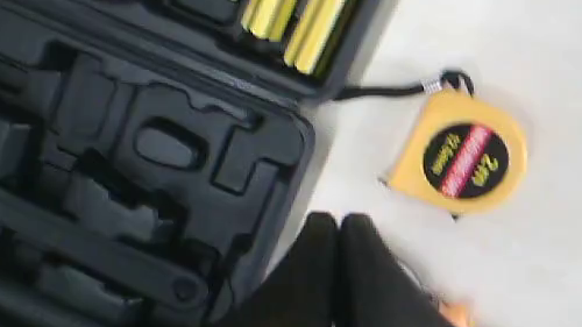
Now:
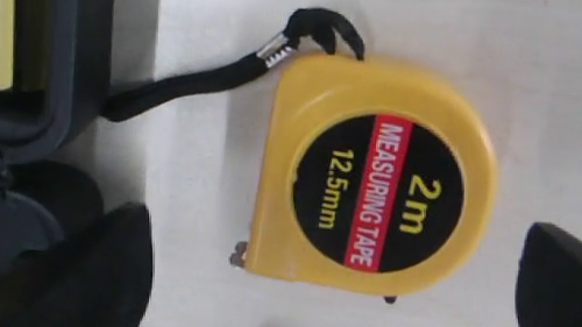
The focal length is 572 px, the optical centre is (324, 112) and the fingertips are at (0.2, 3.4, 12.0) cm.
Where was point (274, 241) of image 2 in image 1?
[407, 173]
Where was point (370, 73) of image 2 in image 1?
[476, 104]
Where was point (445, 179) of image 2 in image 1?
[500, 160]
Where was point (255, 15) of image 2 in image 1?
[422, 65]
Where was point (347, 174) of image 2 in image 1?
[453, 149]
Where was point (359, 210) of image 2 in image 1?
[454, 166]
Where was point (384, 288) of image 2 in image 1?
[455, 208]
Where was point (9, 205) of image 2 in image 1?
[290, 124]
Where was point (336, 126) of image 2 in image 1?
[454, 124]
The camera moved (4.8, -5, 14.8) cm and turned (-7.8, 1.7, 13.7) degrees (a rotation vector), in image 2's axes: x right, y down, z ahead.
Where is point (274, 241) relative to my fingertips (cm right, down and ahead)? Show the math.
In image 1: (407, 173)
Lens distortion: small
With the camera's turn undone = (407, 173) rotated by (7.8, -1.7, -13.7) degrees = (392, 76)
Parallax in y = 76 - 241 = -165 px
Pixels from centre = 76 - 112 = -36 px
Depth = (focal length * move down - pixels from centre * move ahead) / parallax = (572 * (-5) - (-36) * 14.8) / (-165) = (-2860 - (-532.8)) / (-165) = -2327.2 / (-165) = 14.1 cm
Right of the camera = (x - centre x) * depth / focal length = (274 - 324) * 14.1 / 572 = -1.2 cm
Down from the camera = (y - centre y) * depth / focal length = (241 - 112) * 14.1 / 572 = 3.2 cm
Offset = (right, down, depth) - fingertips = (-1.2, 3.2, 14.1) - (0.2, 3.4, 12.0) = (-1.4, -0.2, 2.1) cm
If I closed now, would that point be between the fingertips? no
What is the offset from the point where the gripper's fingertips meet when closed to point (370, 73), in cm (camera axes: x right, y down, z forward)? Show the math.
In image 1: (476, 104)
Lens distortion: small
With the camera's turn undone = (476, 104) rotated by (7.8, -1.7, -13.7) degrees = (445, -8)
Parallax in y = -8 - 73 = -81 px
Pixels from centre = -8 - 112 = -120 px
Depth = (focal length * move down - pixels from centre * move ahead) / parallax = (572 * (-5) - (-120) * 14.8) / (-81) = (-2860 - (-1776)) / (-81) = -1084 / (-81) = 13.4 cm
Right of the camera = (x - centre x) * depth / focal length = (370 - 324) * 13.4 / 572 = 1.1 cm
Down from the camera = (y - centre y) * depth / focal length = (73 - 112) * 13.4 / 572 = -0.9 cm
Offset = (right, down, depth) - fingertips = (1.1, -0.9, 13.4) - (0.2, 3.4, 12.0) = (0.9, -4.3, 1.4) cm
If I closed now, would that point be between the fingertips? no
